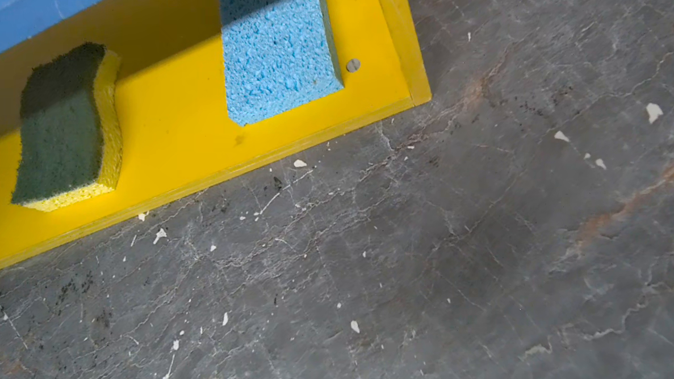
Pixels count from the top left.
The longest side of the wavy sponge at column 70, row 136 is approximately 11.6 centimetres.
